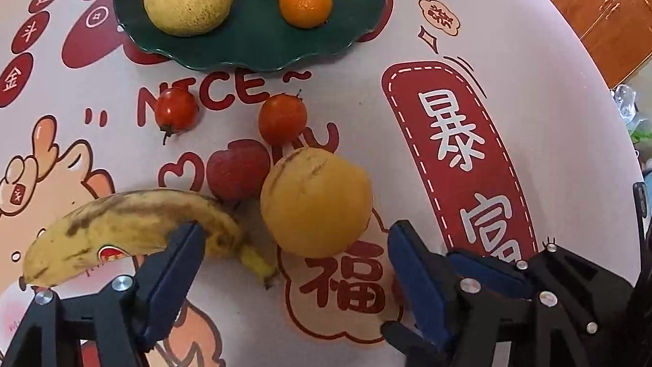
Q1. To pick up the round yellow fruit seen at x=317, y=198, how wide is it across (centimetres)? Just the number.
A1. 5.1

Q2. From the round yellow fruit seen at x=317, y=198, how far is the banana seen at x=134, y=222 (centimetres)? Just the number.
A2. 8.5

